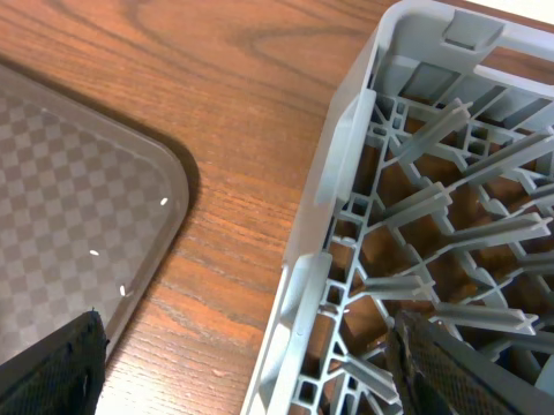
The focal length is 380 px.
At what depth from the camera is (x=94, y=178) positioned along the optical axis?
282mm

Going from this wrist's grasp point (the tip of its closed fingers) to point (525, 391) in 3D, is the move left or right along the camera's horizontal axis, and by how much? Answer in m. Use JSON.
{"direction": "right", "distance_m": 0.049}

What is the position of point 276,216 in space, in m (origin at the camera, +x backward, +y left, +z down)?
(-0.294, 0.001, 0.007)

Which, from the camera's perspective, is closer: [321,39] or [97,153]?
[97,153]

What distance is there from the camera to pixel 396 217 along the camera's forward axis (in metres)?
0.279

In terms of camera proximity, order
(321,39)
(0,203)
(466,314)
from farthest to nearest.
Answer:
1. (321,39)
2. (0,203)
3. (466,314)

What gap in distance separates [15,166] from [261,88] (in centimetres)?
20.9

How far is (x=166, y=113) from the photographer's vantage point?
30.3cm

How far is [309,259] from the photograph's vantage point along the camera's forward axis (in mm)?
193

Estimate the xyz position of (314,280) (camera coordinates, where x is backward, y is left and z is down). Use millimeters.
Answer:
(-184, -18, 35)

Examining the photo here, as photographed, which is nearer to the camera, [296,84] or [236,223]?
[236,223]

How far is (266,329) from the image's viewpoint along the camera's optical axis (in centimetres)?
27.4

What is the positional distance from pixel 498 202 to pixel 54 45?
14.99 inches

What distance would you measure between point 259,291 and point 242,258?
27 mm

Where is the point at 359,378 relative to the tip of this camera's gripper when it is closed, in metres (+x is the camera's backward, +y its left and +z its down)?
(-0.154, -0.062, 0.077)

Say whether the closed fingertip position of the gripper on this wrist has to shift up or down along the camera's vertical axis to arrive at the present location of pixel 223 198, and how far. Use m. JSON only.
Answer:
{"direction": "up", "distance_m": 0.041}

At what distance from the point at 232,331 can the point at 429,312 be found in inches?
5.55

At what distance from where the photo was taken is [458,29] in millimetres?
233

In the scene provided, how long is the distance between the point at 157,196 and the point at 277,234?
9.8 cm

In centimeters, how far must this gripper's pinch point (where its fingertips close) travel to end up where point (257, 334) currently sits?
18.7

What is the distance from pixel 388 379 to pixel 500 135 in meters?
0.207

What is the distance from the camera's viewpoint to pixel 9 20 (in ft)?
1.009

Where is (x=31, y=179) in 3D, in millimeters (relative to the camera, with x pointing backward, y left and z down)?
(-277, 193, -22)

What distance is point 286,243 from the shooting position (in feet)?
0.949

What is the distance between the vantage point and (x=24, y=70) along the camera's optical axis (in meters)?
0.298

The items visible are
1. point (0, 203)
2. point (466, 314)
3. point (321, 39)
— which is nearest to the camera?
point (466, 314)

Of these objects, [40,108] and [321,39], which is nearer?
[40,108]
